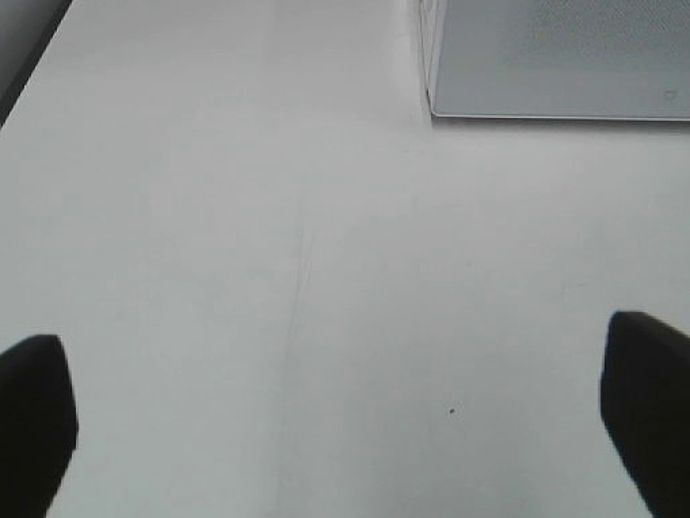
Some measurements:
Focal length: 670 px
depth of the surface at (677, 80) (millimeters)	495
estimated depth of the surface at (77, 410) (millimeters)	395
larger camera distance the surface at (88, 12) or the surface at (517, 181)	surface at (88, 12)
distance camera to the surface at (124, 86) (millimeters)	578
